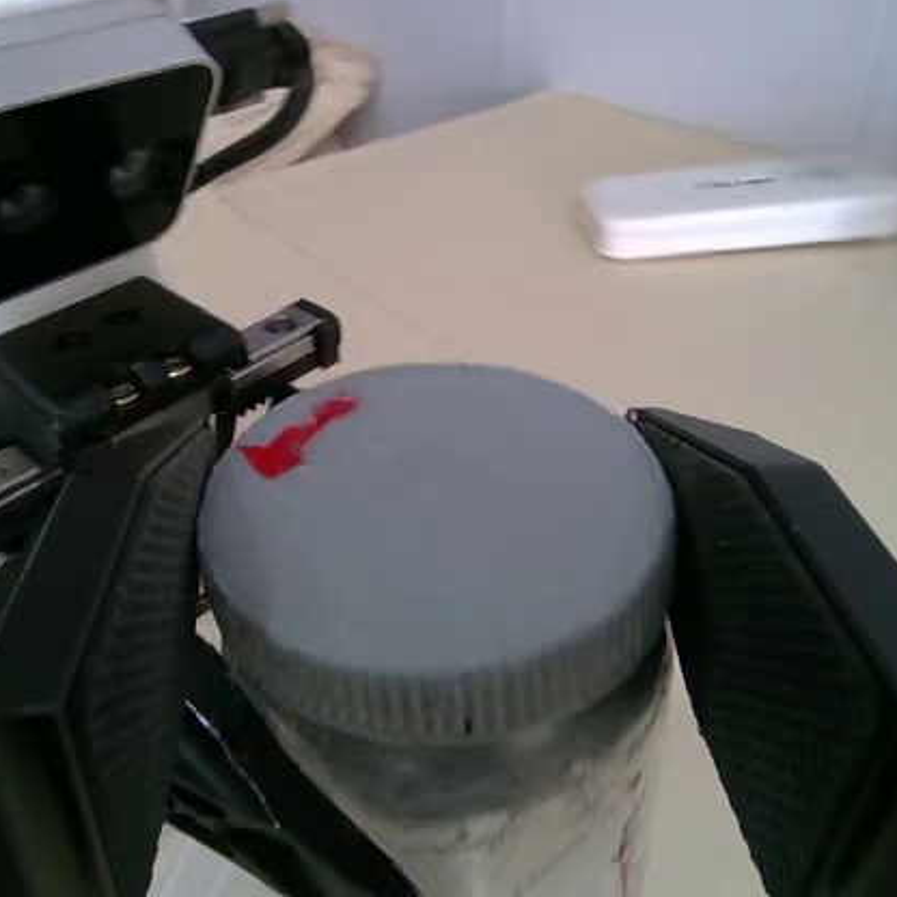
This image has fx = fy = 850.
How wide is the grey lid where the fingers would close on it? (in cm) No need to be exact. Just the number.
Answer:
5
